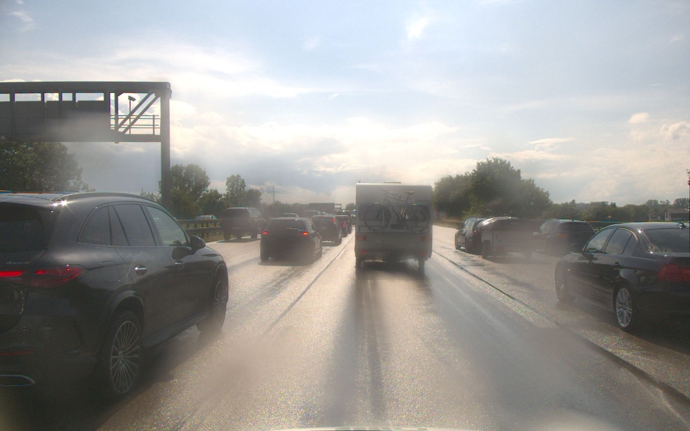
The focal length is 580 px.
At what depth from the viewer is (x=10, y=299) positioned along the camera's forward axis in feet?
11.6

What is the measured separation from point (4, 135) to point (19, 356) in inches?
1285

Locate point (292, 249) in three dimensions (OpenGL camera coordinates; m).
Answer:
(-1.80, -1.11, -17.97)

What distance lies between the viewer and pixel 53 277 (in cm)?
384

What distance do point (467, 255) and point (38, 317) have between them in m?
20.4

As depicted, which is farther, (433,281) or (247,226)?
(247,226)

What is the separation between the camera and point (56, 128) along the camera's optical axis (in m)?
31.1

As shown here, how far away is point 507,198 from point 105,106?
5624cm

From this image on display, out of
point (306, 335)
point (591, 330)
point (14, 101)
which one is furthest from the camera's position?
point (14, 101)

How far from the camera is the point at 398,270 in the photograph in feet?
53.1

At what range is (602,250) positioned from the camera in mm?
9238

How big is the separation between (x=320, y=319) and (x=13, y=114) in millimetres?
28151

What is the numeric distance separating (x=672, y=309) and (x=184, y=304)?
555cm

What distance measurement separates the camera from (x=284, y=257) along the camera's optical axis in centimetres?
1826

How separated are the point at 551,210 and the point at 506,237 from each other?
5422 cm

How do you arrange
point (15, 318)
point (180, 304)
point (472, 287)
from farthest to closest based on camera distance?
point (472, 287) → point (180, 304) → point (15, 318)

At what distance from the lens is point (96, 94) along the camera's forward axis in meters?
31.0

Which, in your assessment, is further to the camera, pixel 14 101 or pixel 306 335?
pixel 14 101

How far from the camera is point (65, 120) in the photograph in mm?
31082

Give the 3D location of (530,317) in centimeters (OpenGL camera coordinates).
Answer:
(274, -153, -882)

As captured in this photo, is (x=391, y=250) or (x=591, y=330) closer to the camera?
(x=591, y=330)

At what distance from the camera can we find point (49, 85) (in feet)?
98.9

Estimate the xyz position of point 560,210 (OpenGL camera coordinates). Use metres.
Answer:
(25.04, 0.20, -69.41)
